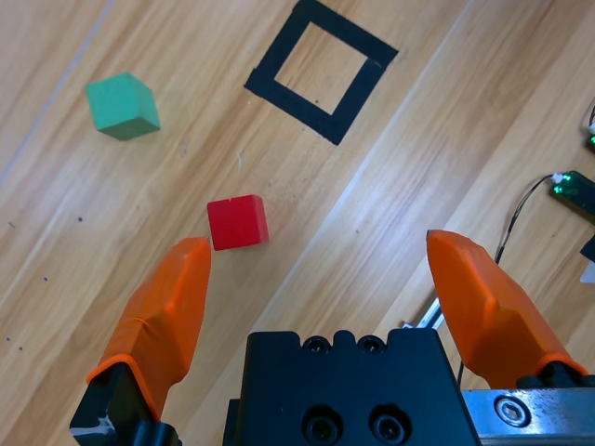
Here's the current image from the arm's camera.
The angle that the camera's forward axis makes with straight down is 4°.
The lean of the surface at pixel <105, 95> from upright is 89°.
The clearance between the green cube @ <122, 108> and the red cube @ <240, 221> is 9.2 cm.
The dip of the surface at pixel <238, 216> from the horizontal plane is 5°.
